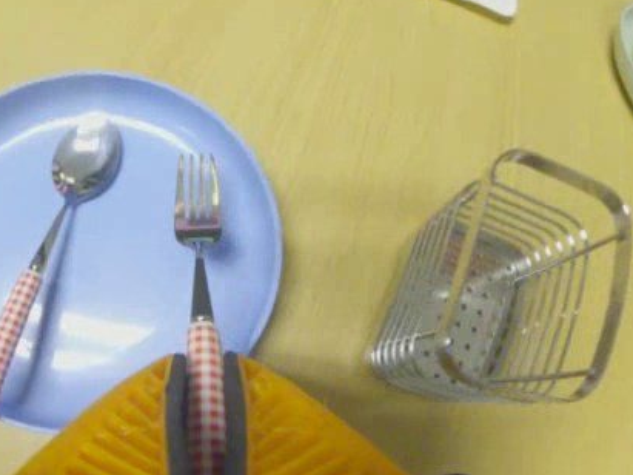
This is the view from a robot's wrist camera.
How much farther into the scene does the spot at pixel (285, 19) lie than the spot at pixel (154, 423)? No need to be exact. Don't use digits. twenty-two centimetres
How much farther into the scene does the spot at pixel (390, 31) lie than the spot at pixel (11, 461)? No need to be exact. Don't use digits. twelve centimetres
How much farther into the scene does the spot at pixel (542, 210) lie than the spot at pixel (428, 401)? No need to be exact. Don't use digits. five centimetres
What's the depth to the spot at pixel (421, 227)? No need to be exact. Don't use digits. twenty-eight centimetres
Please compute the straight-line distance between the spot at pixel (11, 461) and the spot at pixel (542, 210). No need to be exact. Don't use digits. thirty-six centimetres
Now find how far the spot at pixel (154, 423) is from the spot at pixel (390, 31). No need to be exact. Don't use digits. thirty-three centimetres
